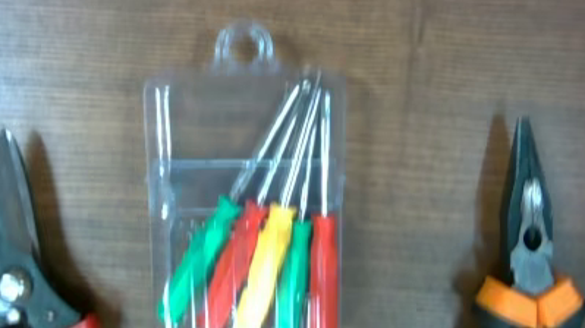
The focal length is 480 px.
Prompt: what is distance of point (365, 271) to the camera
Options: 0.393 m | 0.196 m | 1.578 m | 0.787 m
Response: 0.196 m

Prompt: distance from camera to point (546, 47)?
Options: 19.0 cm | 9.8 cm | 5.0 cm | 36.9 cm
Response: 19.0 cm

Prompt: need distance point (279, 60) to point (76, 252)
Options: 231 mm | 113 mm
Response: 113 mm

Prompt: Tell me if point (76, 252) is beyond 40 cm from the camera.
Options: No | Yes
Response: No

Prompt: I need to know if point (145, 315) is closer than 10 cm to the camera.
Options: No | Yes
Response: No

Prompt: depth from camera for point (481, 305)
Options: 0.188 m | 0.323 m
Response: 0.188 m

